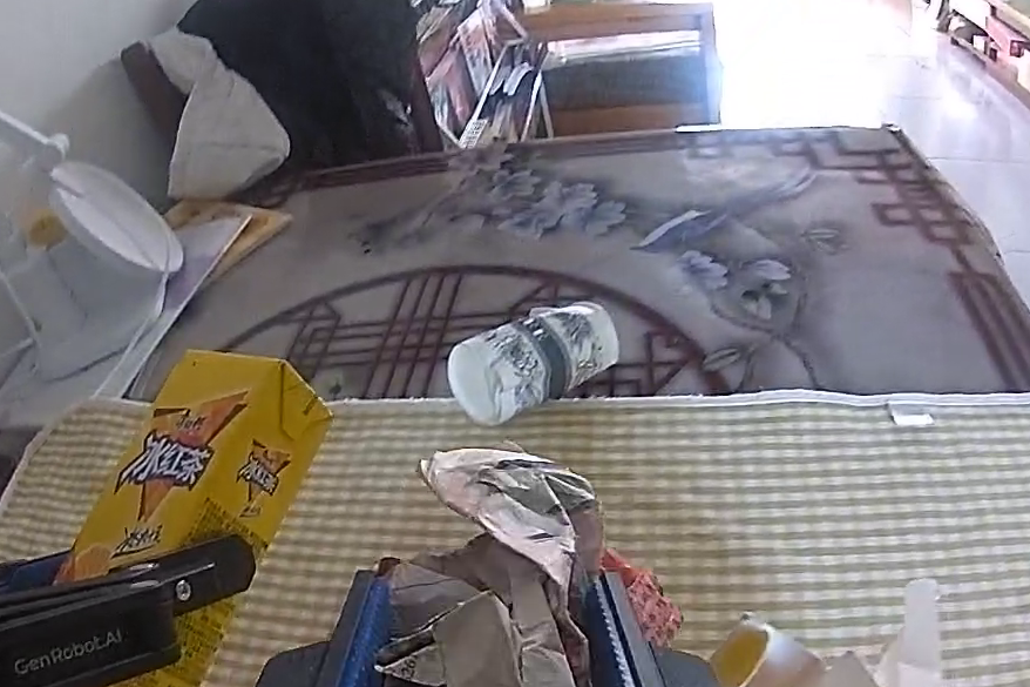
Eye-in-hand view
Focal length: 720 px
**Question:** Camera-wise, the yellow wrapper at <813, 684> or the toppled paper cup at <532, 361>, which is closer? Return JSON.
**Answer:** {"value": "yellow wrapper"}

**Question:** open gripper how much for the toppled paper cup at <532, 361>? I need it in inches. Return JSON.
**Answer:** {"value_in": 2.0}

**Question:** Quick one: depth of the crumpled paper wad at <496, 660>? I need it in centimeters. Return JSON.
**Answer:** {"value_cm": 11.0}

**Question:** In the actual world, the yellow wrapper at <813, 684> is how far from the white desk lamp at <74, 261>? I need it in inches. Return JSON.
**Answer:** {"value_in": 25.4}

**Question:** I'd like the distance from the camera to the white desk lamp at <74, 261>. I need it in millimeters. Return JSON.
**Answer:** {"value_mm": 570}

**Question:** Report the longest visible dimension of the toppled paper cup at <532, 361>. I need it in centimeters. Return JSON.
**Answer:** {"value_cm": 10.5}

